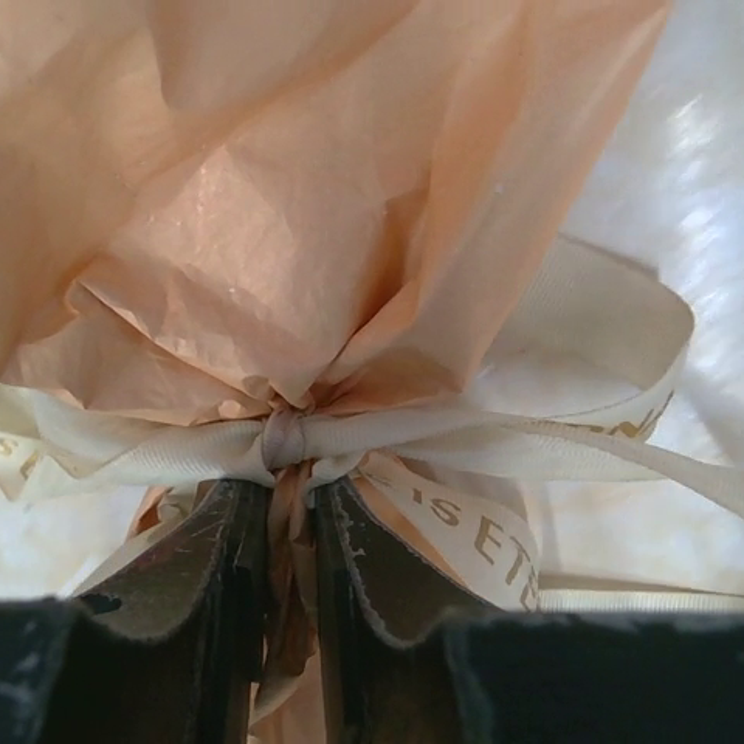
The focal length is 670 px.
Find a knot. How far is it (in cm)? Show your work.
Location: (281, 434)
Edges: (283, 406), (283, 468)
Apparent size = 468 − 406 = 62 px
Real size ≈ 1.2 cm
Distance from the camera = focal length × real size ÷ apparent size = 670 × 1.2 ÷ 62 = 13.0 cm
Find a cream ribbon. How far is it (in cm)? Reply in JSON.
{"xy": [600, 313], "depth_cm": 14.9}
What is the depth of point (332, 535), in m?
0.098
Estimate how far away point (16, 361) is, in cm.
12.7
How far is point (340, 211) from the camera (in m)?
0.123
